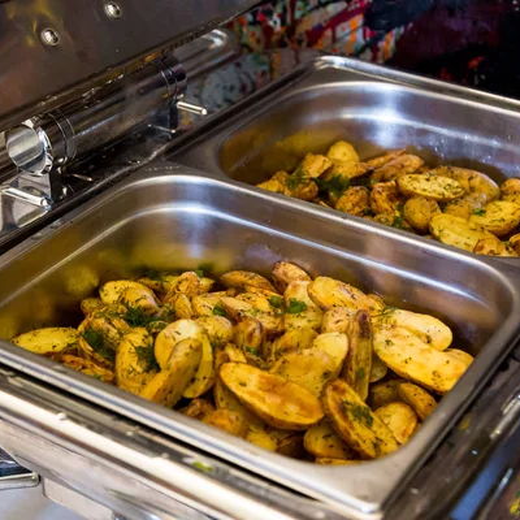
> So which is further, the sliced potato seen at <272, 397> or the second metal food pan seen at <228, 243>?
The second metal food pan
> What's your best estimate of how long the sliced potato seen at <272, 397> is?
6.1 centimeters
